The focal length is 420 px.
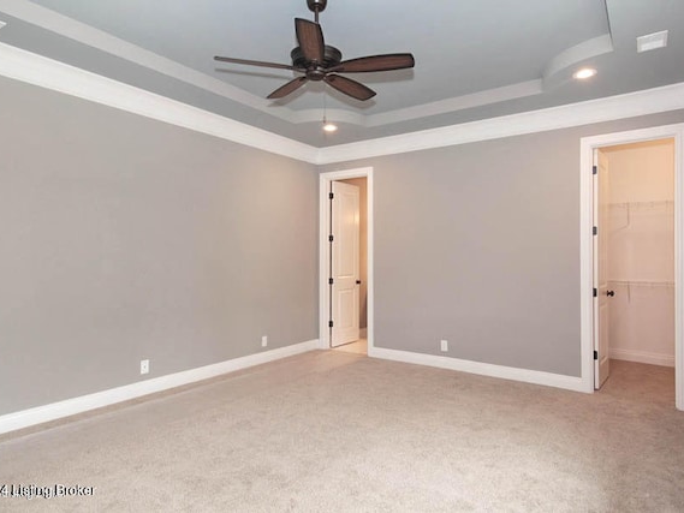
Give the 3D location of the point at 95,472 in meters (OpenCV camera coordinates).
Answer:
(-1.46, 1.28, 2.52)

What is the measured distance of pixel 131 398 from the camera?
378 cm

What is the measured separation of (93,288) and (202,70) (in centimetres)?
205

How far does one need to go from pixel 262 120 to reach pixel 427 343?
317 cm

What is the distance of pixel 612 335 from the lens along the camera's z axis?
5.44 metres

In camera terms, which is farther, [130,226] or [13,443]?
[130,226]

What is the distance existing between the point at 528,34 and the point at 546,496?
3000 mm

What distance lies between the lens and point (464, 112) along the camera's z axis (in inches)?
170

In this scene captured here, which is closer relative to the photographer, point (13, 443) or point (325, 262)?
point (13, 443)

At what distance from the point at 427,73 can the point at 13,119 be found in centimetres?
324

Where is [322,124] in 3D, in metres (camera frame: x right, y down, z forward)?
(-0.21, -1.47, 4.71)

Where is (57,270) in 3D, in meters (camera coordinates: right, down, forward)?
(-2.22, 0.11, 3.32)

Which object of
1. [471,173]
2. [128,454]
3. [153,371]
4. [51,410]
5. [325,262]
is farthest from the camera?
[325,262]

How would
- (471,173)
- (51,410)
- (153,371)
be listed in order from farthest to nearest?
(471,173) > (153,371) > (51,410)

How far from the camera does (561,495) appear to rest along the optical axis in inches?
89.4

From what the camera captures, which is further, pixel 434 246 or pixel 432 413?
pixel 434 246

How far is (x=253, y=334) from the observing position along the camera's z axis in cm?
496

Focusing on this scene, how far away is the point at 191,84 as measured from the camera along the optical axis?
145 inches

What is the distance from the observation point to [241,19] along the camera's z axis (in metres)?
2.87

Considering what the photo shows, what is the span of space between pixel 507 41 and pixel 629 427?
3040 millimetres

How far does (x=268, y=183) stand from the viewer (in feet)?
17.0

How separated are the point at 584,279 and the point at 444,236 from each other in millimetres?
1510

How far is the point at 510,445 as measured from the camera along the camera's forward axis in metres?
2.88
